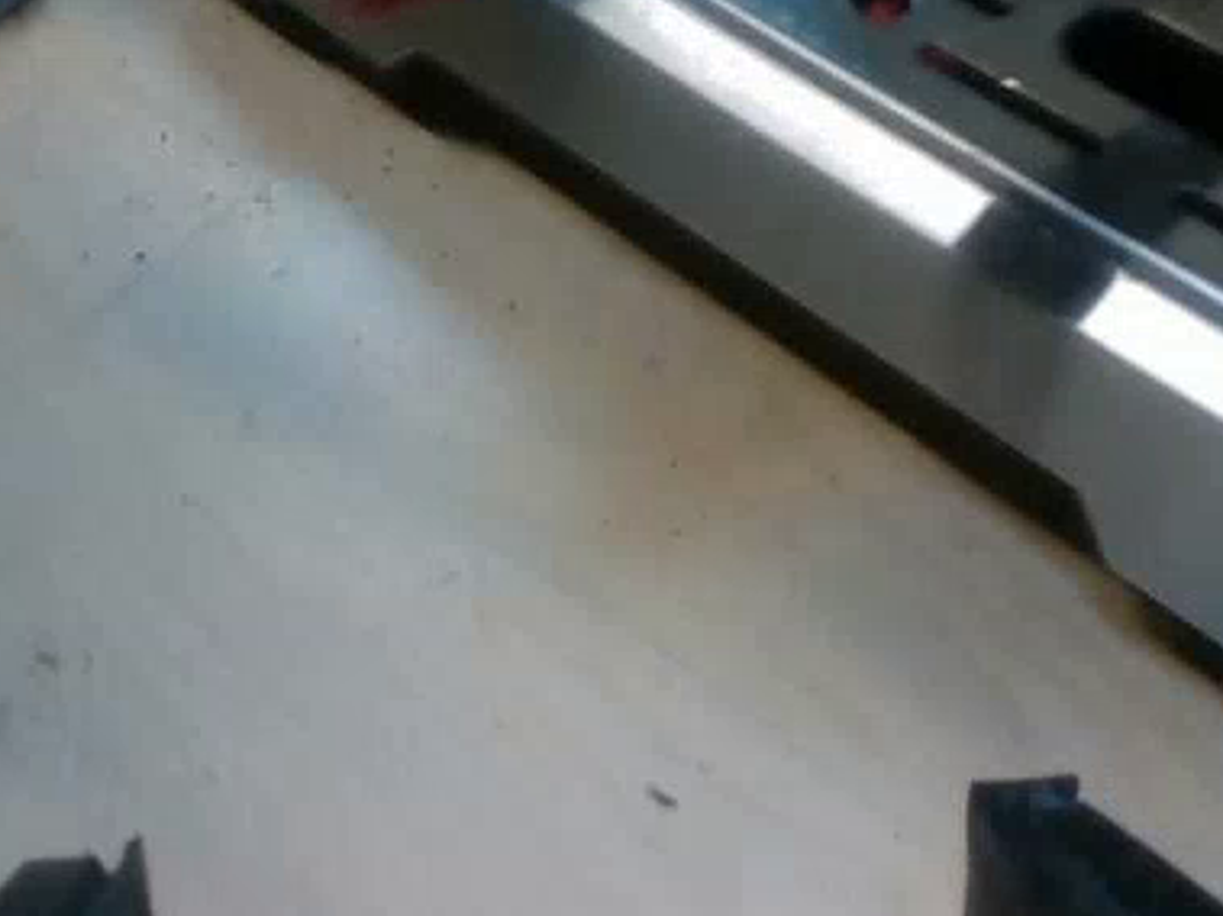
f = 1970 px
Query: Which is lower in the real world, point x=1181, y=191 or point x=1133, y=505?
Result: point x=1133, y=505
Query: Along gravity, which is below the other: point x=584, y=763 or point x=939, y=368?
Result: point x=584, y=763
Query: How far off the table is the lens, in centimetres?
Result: 27.4
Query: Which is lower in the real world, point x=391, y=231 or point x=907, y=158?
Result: point x=391, y=231
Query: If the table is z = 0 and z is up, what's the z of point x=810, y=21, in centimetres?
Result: 5.5
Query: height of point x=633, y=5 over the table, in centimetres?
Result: 5.2
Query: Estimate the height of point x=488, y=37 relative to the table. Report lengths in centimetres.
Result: 3.3
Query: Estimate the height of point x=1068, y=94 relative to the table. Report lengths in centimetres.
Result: 5.6
